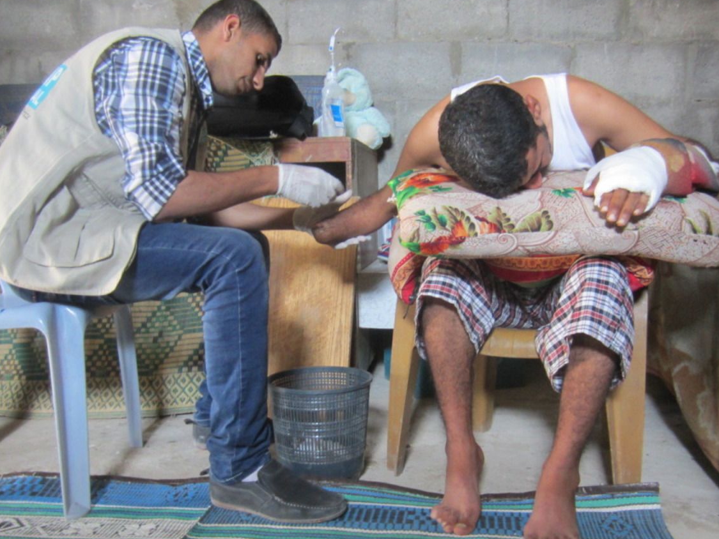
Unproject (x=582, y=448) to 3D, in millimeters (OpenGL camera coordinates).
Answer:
(427, -343, -1323)

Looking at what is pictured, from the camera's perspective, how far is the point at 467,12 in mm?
2701

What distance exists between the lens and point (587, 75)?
2659mm

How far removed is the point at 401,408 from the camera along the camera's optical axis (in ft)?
5.37

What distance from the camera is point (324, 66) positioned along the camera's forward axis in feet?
9.21

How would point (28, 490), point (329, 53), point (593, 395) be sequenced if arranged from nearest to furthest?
point (593, 395), point (28, 490), point (329, 53)

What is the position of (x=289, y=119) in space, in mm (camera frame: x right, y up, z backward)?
(-224, 485, -2296)

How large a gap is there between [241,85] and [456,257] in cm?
66

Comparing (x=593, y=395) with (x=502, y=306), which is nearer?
(x=593, y=395)

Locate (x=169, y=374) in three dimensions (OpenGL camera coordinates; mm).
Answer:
(-583, -324, -2184)

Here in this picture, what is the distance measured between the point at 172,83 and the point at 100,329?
1.03 meters

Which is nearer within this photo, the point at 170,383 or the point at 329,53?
the point at 170,383

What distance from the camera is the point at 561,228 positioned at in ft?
4.13

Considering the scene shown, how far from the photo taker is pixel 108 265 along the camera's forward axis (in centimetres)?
136

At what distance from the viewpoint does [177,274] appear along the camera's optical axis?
1.39 meters

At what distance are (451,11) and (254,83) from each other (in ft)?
4.41

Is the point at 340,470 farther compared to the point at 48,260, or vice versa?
the point at 340,470

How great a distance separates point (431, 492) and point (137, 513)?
594 millimetres

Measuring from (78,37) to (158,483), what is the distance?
209 centimetres

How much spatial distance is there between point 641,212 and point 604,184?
0.08 m

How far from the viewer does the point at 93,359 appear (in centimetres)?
217

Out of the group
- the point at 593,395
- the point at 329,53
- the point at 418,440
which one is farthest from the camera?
the point at 329,53

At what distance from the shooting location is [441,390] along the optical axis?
1426mm
